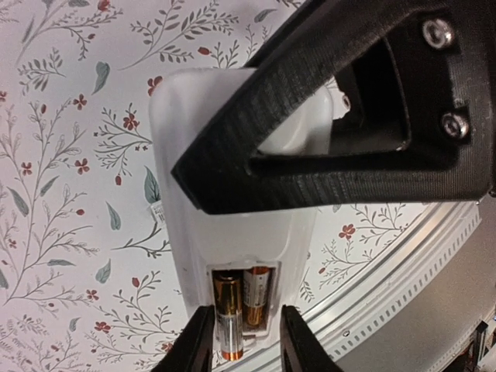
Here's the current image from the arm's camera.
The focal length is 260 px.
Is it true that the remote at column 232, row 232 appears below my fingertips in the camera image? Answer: No.
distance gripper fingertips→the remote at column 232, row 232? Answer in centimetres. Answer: 4.2cm.
